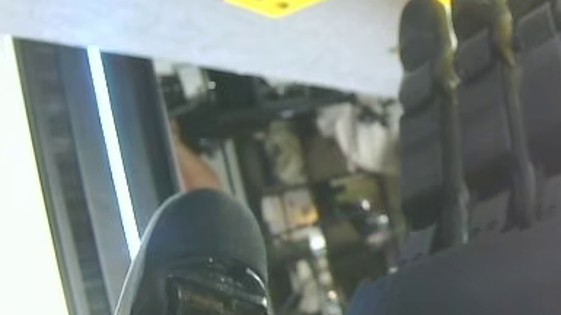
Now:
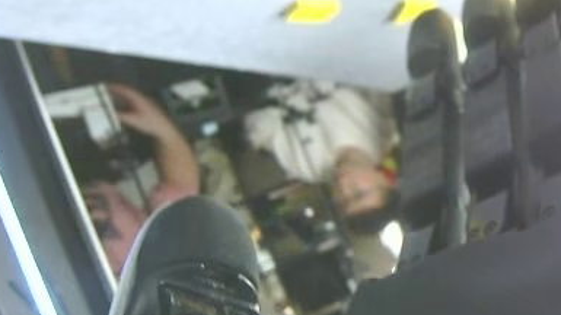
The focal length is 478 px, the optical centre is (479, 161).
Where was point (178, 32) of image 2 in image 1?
[300, 61]
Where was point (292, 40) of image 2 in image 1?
[394, 70]
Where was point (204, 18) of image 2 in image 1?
[326, 51]
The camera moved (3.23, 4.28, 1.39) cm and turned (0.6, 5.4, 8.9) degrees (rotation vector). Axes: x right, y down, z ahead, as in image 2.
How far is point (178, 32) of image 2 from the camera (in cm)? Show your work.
Same point in image 1: (300, 61)
Lens distortion: small
With the camera's turn undone = (300, 61) rotated by (-0.6, -5.4, -8.9) degrees = (233, 96)
Shift in y = 96 - 32 = 64 px
Pixels from centre = 96 - 161 = -65 px
Depth = (focal length * move down - pixels from centre * move ahead) / shift = (478 * 4.28 - (-65) * 1.39) / 64 = (2045.84 - (-90.35)) / 64 = 2136.19 / 64 = 33.4 cm
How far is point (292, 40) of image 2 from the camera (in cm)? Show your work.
Same point in image 1: (394, 70)
Lens distortion: small
With the camera's turn undone = (394, 70) rotated by (-0.6, -5.4, -8.9) degrees = (334, 91)
Shift in y = 91 - 40 = 51 px
Pixels from centre = 91 - 161 = -70 px
Depth = (focal length * move down - pixels from centre * move ahead) / shift = (478 * 4.28 - (-70) * 1.39) / 51 = (2045.84 - (-97.3)) / 51 = 2143.14 / 51 = 42.0 cm
